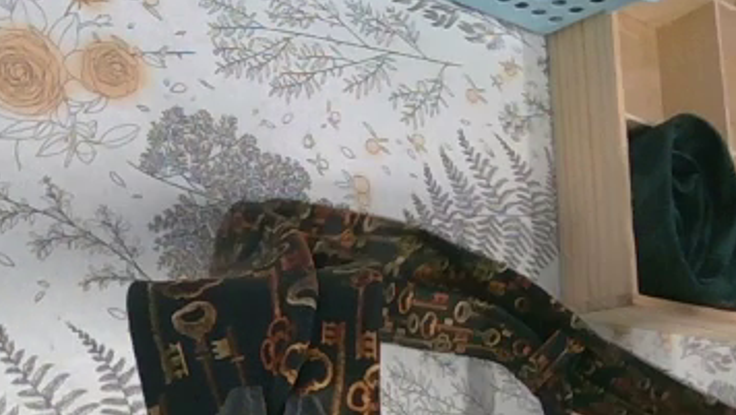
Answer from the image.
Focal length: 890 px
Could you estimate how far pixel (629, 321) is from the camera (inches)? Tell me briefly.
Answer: Roughly 21.7 inches.
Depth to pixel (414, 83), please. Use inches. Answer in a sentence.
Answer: The camera is 20.2 inches from pixel (414, 83).
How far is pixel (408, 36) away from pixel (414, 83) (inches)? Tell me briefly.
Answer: Roughly 1.1 inches.
